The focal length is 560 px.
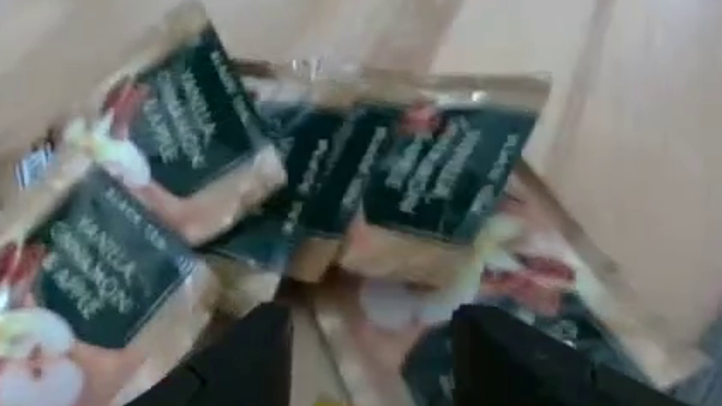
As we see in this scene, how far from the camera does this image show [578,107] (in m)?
0.162

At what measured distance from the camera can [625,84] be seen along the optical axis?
0.546 feet

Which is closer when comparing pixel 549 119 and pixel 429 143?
pixel 429 143

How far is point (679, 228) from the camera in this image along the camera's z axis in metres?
0.135

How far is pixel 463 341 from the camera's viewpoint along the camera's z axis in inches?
3.91

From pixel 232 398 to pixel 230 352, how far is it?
0.014 metres

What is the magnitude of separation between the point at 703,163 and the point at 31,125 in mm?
192

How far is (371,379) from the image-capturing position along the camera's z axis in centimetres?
11.5

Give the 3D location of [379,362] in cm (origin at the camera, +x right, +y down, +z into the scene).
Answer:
(0.4, 3.4, 11.7)

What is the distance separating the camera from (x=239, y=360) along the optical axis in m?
0.075

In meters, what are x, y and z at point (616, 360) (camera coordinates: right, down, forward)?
(0.050, 0.031, 0.112)

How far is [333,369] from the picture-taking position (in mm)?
117

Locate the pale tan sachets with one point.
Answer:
(136,192)

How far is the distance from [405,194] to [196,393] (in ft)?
0.247

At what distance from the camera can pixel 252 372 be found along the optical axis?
0.072m

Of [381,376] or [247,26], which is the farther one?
[247,26]

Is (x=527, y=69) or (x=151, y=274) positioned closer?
(x=151, y=274)

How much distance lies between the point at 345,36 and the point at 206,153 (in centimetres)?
7.7
